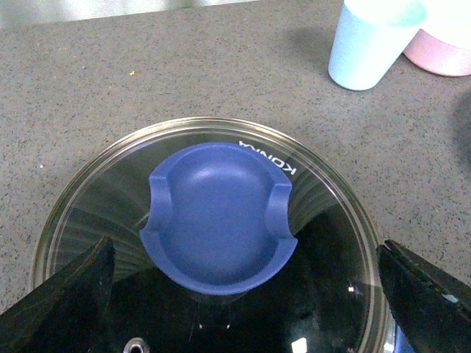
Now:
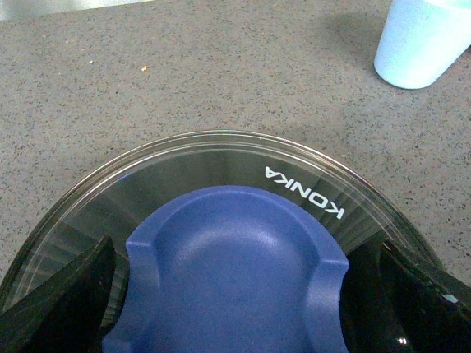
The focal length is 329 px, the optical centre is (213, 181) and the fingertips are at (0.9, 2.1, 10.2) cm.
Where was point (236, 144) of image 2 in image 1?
[215, 127]
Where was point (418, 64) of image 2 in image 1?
[362, 70]
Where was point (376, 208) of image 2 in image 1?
[326, 176]
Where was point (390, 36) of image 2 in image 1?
[339, 48]
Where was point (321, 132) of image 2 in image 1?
[285, 126]
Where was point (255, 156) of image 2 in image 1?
[230, 136]
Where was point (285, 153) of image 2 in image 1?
[254, 133]
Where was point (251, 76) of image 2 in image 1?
[226, 79]
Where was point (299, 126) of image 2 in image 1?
[267, 121]
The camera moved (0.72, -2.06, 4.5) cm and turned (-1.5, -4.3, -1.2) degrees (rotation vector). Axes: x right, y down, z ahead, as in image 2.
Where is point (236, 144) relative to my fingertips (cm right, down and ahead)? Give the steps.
In image 1: (215, 127)
Lens distortion: small
Without the rotation = (215, 127) rotated by (1.5, 4.3, 1.2) degrees = (241, 118)
Parallax in y = 118 - 144 = -26 px
Pixels from centre = 118 - 181 = -63 px
Depth = (focal length * move down - pixels from centre * move ahead) / parallax = (329 * (-2.06) - (-63) * 4.5) / (-26) = (-677.74 - (-283.5)) / (-26) = -394.24 / (-26) = 15.2 cm
Right of the camera = (x - centre x) * depth / focal length = (236 - 213) * 15.2 / 329 = 1.1 cm
Down from the camera = (y - centre y) * depth / focal length = (144 - 181) * 15.2 / 329 = -1.7 cm
Offset = (right, down, depth) - fingertips = (1.1, -1.7, 15.2) - (0.9, 2.1, 10.2) = (0.2, -3.8, 5.0) cm
Between the fingers? no
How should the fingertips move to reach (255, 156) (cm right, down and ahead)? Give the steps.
In image 1: (230, 136)
Lens distortion: small
Without the rotation = (230, 136) rotated by (1.5, 4.3, 1.2) degrees = (256, 127)
Parallax in y = 127 - 156 = -29 px
Pixels from centre = 127 - 181 = -54 px
Depth = (focal length * move down - pixels from centre * move ahead) / parallax = (329 * (-2.06) - (-54) * 4.5) / (-29) = (-677.74 - (-243)) / (-29) = -434.74 / (-29) = 15.0 cm
Right of the camera = (x - centre x) * depth / focal length = (255 - 213) * 15.0 / 329 = 1.9 cm
Down from the camera = (y - centre y) * depth / focal length = (156 - 181) * 15.0 / 329 = -1.1 cm
Offset = (right, down, depth) - fingertips = (1.9, -1.1, 15.0) - (0.9, 2.1, 10.2) = (1.0, -3.2, 4.8) cm
Between the fingers? no
